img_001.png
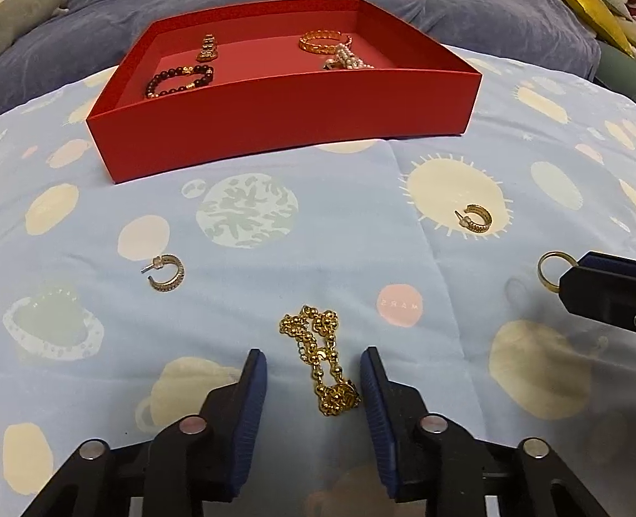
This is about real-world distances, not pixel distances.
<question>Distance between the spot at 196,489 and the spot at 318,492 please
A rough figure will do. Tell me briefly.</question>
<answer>About 5 cm.</answer>
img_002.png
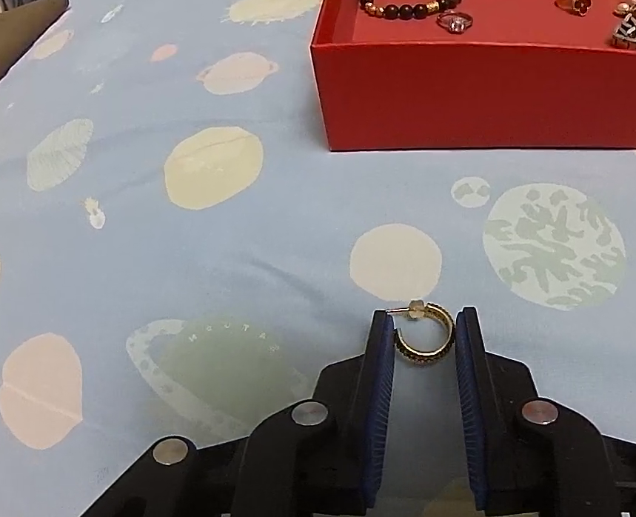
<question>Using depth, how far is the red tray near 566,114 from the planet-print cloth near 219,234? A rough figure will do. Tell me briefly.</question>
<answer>Just about 14 cm.</answer>
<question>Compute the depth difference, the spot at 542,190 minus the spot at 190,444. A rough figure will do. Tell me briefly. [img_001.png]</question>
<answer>My estimate is 13 cm.</answer>
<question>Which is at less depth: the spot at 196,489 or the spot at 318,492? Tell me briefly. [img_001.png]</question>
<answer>The spot at 196,489 is closer.</answer>
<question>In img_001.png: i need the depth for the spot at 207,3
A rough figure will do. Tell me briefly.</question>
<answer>I'd estimate 59 cm.</answer>
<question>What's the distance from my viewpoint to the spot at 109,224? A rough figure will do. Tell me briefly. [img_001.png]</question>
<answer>Around 16 cm.</answer>
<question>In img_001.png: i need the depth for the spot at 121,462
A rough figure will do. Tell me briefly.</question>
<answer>Roughly 6 cm from the viewpoint.</answer>
